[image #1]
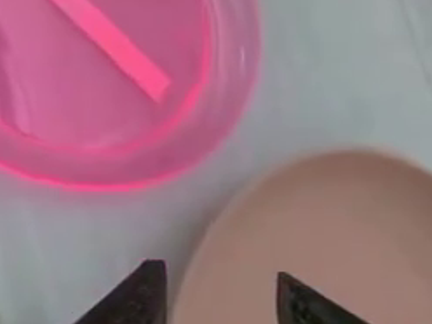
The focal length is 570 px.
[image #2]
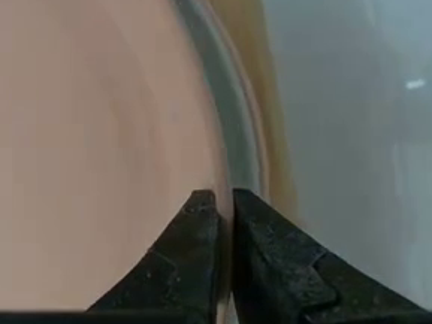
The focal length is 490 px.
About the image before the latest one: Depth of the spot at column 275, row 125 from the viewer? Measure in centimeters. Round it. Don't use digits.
Twenty-five centimetres.
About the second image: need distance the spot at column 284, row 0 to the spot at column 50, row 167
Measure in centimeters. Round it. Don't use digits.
Twenty-one centimetres.
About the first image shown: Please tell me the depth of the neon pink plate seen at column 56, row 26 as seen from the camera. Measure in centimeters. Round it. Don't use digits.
Twenty-one centimetres.
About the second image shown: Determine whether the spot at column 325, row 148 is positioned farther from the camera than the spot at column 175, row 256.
Yep.
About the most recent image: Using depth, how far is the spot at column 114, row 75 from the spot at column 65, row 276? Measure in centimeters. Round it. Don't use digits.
Six centimetres.
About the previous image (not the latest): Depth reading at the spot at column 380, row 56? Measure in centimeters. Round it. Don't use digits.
Thirty centimetres.
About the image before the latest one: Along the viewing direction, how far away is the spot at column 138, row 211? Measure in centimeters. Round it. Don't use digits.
Twenty centimetres.
